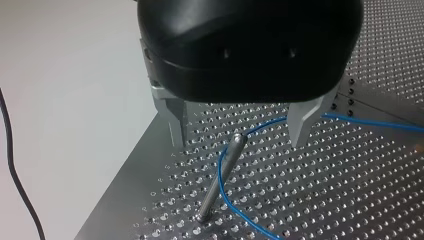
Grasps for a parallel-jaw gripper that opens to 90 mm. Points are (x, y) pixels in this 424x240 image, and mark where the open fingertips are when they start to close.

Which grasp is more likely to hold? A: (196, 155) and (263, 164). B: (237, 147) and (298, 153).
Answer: A

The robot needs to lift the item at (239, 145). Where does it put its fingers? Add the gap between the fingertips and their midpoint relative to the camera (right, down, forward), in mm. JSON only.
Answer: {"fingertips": [[209, 157], [249, 169]], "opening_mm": 34, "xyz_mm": [12, 28, 251]}

